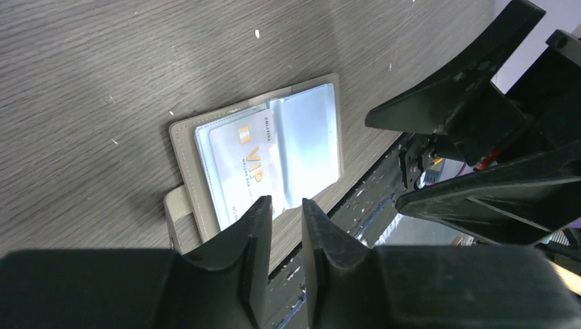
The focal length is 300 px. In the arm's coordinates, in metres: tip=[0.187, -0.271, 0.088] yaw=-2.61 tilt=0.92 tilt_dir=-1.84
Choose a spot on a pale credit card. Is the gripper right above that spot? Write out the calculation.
Pale credit card: pixel (242, 140)
Where the gripper would land: (217, 173)
Gap right in the picture: about 0.021 m
Gap up in the picture: about 0.019 m
Picture right, in the arm's axes = (cos(yaw), sin(yaw)) = (cos(-2.61), sin(-2.61)) = (-0.862, -0.507)
Picture up, in the arm's axes = (-sin(yaw), cos(yaw)) = (0.507, -0.862)
Move = gap right * picture right + gap up * picture up = 0.021 * (-0.862, -0.507) + 0.019 * (0.507, -0.862) = (-0.008, -0.027) m
Goal = tip + move = (0.187, -0.271) + (-0.008, -0.027) = (0.179, -0.298) m
Distance to move = sqrt((-0.008)^2 + (-0.027)^2) = 0.028 m
Lined up (within 0.02 m)? 0.028 >= 0.02, so no
